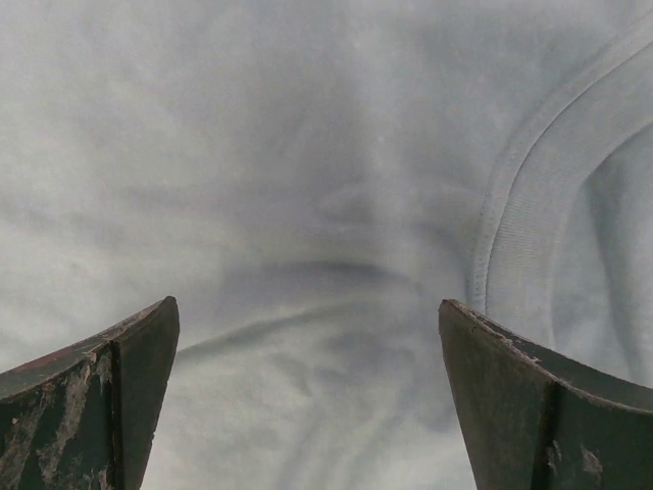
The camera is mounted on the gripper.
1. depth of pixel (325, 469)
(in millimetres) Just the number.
189
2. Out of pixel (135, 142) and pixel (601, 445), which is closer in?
pixel (601, 445)
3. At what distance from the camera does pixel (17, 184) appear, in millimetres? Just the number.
196
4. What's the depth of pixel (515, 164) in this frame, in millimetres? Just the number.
159
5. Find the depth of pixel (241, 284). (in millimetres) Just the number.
184
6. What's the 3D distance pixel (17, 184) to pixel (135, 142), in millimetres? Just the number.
63
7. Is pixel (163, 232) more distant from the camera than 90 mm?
yes
